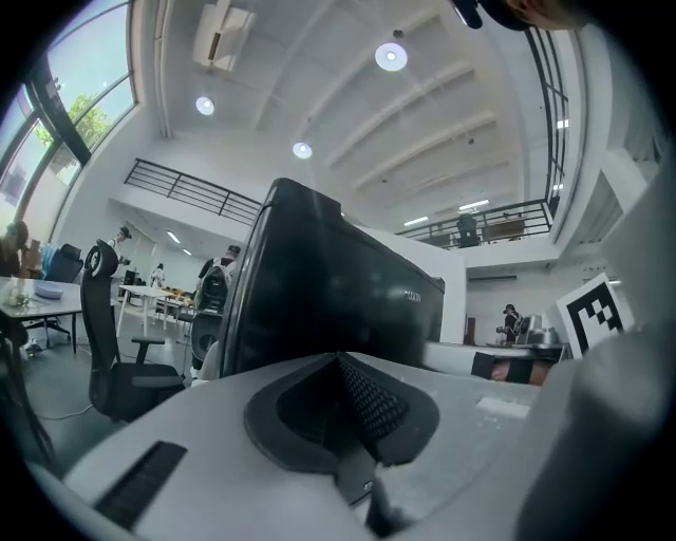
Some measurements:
**So is the surface at (x=358, y=137) further from the camera than 20 ft, would you say? (Y/N)**
N

**the depth at the surface at (x=429, y=164)?**
roughly 14.3 ft

**i need the depth for the surface at (x=367, y=145)**
roughly 14.3 ft

**Depth estimate for the surface at (x=241, y=153), please.**
roughly 12.1 ft

**Where along the depth axis is the surface at (x=471, y=242), counting from the camera?**
roughly 10.3 ft

**Out of the surface at (x=447, y=154) and the surface at (x=479, y=329), which one is the farther away?**
the surface at (x=447, y=154)

